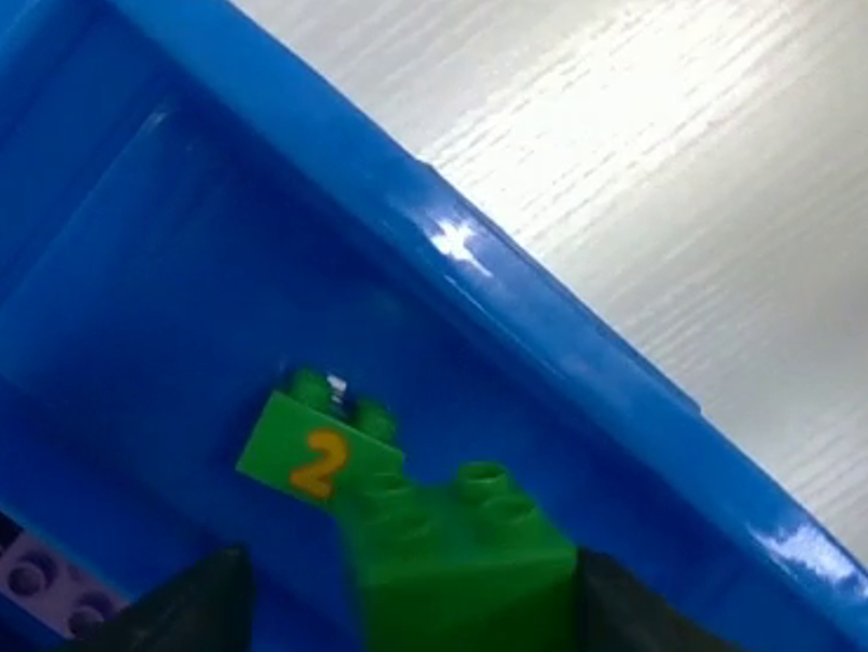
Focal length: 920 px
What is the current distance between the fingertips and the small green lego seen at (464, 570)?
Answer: 1.4cm.
